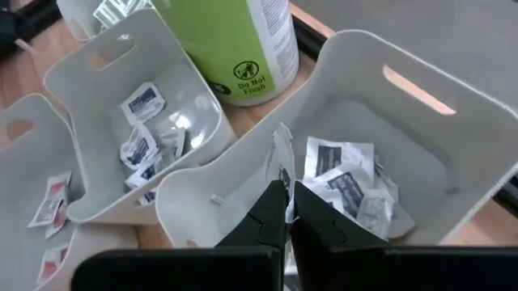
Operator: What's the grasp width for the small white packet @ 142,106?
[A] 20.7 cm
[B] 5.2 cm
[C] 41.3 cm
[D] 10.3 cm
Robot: [B]
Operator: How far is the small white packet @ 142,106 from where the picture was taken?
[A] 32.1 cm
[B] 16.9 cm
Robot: [A]
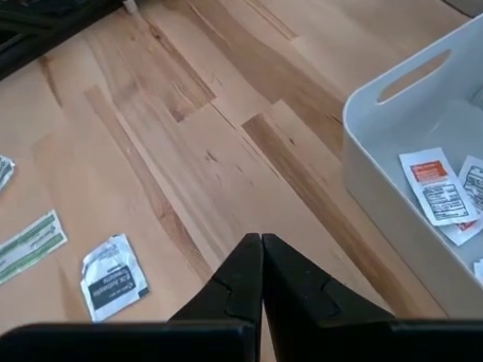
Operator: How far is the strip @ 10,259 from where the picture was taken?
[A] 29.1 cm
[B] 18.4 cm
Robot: [A]
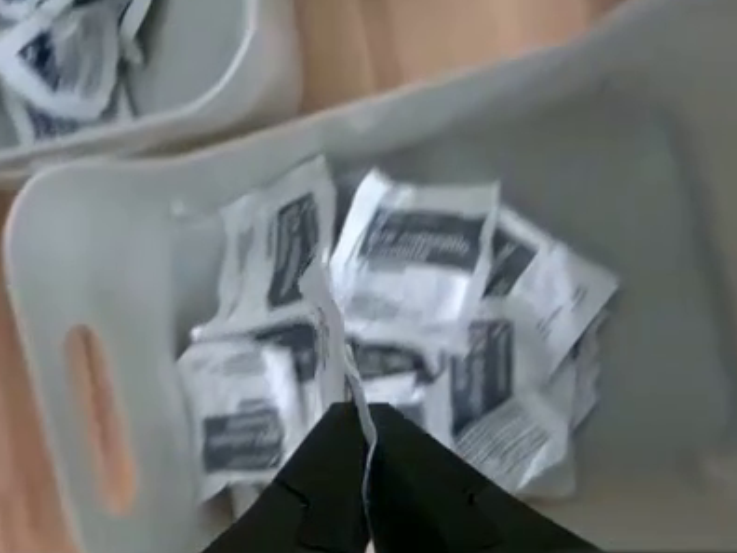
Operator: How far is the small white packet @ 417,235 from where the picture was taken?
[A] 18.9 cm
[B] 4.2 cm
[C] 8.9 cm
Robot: [A]
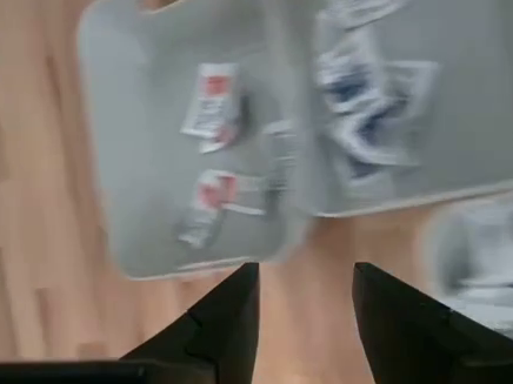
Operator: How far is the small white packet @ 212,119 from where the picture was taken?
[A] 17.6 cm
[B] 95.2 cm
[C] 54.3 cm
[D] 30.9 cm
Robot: [D]
